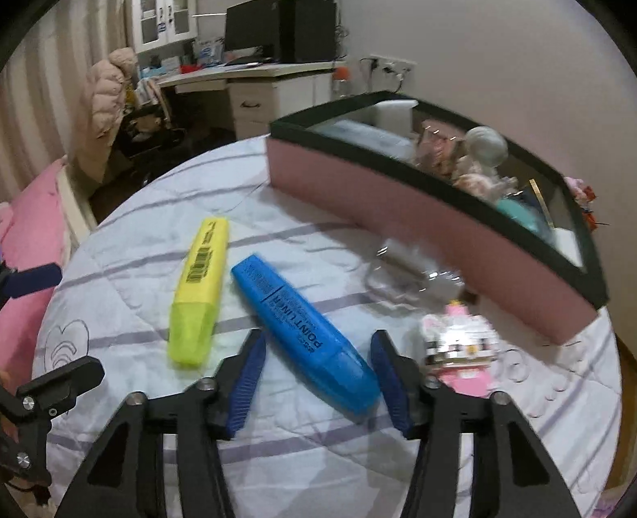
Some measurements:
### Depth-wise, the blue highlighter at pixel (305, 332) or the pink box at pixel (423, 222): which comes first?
The blue highlighter sits closer.

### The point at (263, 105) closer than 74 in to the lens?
Yep

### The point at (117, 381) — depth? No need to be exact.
Roughly 9 cm.

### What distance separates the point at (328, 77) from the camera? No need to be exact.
99 cm, roughly.

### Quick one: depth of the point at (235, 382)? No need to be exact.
Estimated at 7 cm.

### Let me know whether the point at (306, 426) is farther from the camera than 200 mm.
Nope

